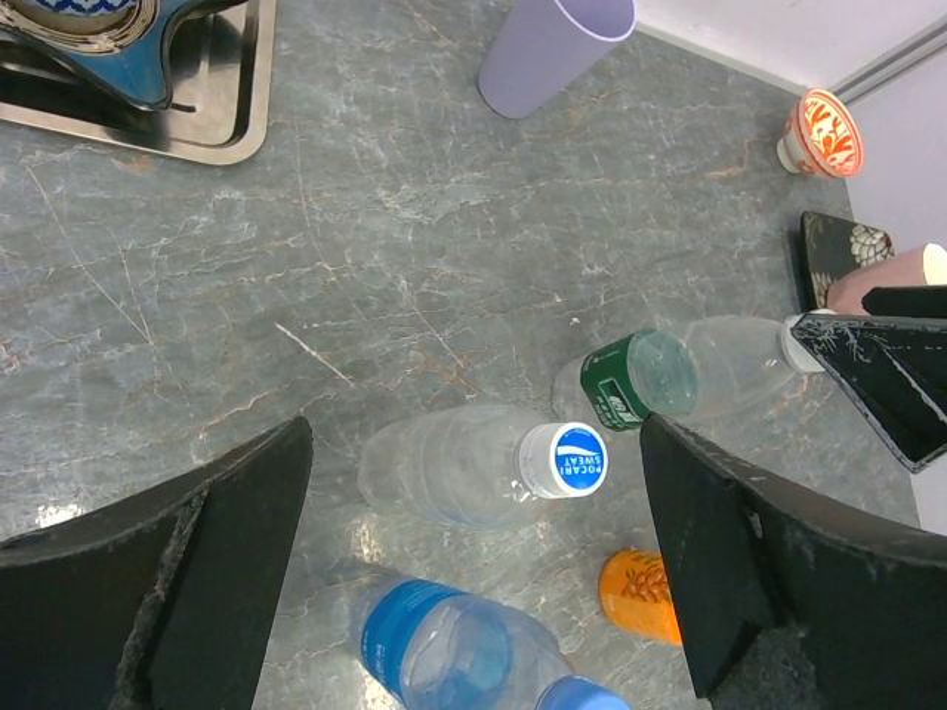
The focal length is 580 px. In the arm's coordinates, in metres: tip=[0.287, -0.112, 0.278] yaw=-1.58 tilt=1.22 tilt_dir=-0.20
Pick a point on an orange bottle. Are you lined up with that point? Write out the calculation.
Orange bottle: at (632, 583)
Spot straight below the gripper: (291, 489)
Error right in the picture ≈ 0.251 m
Error up in the picture ≈ -0.065 m
Picture right, in the arm's axes = (cos(yaw), sin(yaw)) = (cos(-1.58), sin(-1.58)) = (-0.009, -1.000)
Picture up, in the arm's axes = (-sin(yaw), cos(yaw)) = (1.000, -0.009)
Move = error right × picture right + error up × picture up = 0.251 × (-0.009, -1.000) + (-0.065) × (1.000, -0.009) = (-0.067, -0.250) m
Target = tip + move = (0.287, -0.112) + (-0.067, -0.250) = (0.220, -0.362) m
Distance to move = √((-0.067)² + (-0.250)²) = 0.259 m
Lined up (within 0.02 m)? 0.259 ≥ 0.02, so no
